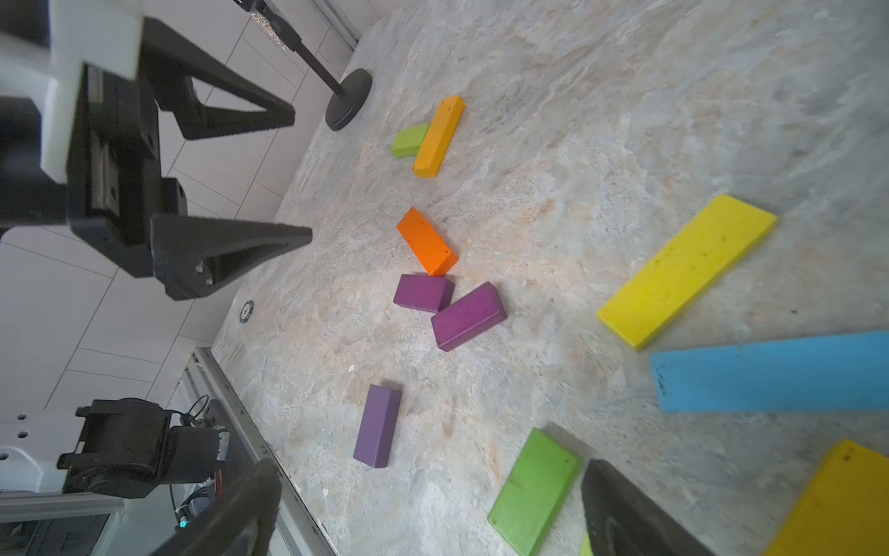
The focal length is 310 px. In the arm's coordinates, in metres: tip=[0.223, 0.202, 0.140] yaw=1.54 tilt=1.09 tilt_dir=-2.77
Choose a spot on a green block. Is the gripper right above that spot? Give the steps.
Green block: pixel (538, 481)
Where the gripper would land: (556, 475)
Error right in the picture ≈ -0.012 m
Error up in the picture ≈ -0.003 m
Picture right, in the arm's axes = (cos(yaw), sin(yaw)) = (cos(1.54), sin(1.54)) = (0.031, 1.000)
Picture up, in the arm's axes = (-sin(yaw), cos(yaw)) = (-1.000, 0.031)
Move = error right × picture right + error up × picture up = -0.012 × (0.031, 1.000) + (-0.003) × (-1.000, 0.031) = (0.003, -0.012) m
Target = tip + move = (0.223, 0.202) + (0.003, -0.012) = (0.226, 0.190) m
Distance to move = √(0.003² + (-0.012)²) = 0.012 m
Lined up (within 0.02 m)? 0.012 < 0.02, so yes
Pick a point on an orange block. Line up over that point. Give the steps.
Orange block: pixel (436, 257)
Where the gripper would land: (556, 475)
Error right in the picture ≈ -0.081 m
Error up in the picture ≈ 0.168 m
Picture right, in the arm's axes = (cos(yaw), sin(yaw)) = (cos(1.54), sin(1.54)) = (0.031, 1.000)
Picture up, in the arm's axes = (-sin(yaw), cos(yaw)) = (-1.000, 0.031)
Move = error right × picture right + error up × picture up = -0.081 × (0.031, 1.000) + 0.168 × (-1.000, 0.031) = (-0.171, -0.076) m
Target = tip + move = (0.223, 0.202) + (-0.171, -0.076) = (0.052, 0.126) m
Distance to move = √((-0.171)² + (-0.076)²) = 0.187 m
Lined up to begin with (within 0.02 m)? 0.187 ≥ 0.02, so no
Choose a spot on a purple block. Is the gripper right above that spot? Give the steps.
Purple block: pixel (477, 311)
Where the gripper would land: (556, 475)
Error right in the picture ≈ -0.043 m
Error up in the picture ≈ 0.107 m
Picture right, in the arm's axes = (cos(yaw), sin(yaw)) = (cos(1.54), sin(1.54)) = (0.031, 1.000)
Picture up, in the arm's axes = (-sin(yaw), cos(yaw)) = (-1.000, 0.031)
Move = error right × picture right + error up × picture up = -0.043 × (0.031, 1.000) + 0.107 × (-1.000, 0.031) = (-0.108, -0.040) m
Target = tip + move = (0.223, 0.202) + (-0.108, -0.040) = (0.115, 0.162) m
Distance to move = √((-0.108)² + (-0.040)²) = 0.115 m
Lined up (within 0.02 m)? 0.115 ≥ 0.02, so no
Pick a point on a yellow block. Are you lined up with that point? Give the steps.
Yellow block: pixel (727, 228)
Where the gripper would land: (556, 475)
Error right in the picture ≈ 0.112 m
Error up in the picture ≈ 0.109 m
Picture right, in the arm's axes = (cos(yaw), sin(yaw)) = (cos(1.54), sin(1.54)) = (0.031, 1.000)
Picture up, in the arm's axes = (-sin(yaw), cos(yaw)) = (-1.000, 0.031)
Move = error right × picture right + error up × picture up = 0.112 × (0.031, 1.000) + 0.109 × (-1.000, 0.031) = (-0.106, 0.115) m
Target = tip + move = (0.223, 0.202) + (-0.106, 0.115) = (0.117, 0.317) m
Distance to move = √((-0.106)² + 0.115²) = 0.156 m
Lined up (within 0.02 m)? 0.156 ≥ 0.02, so no
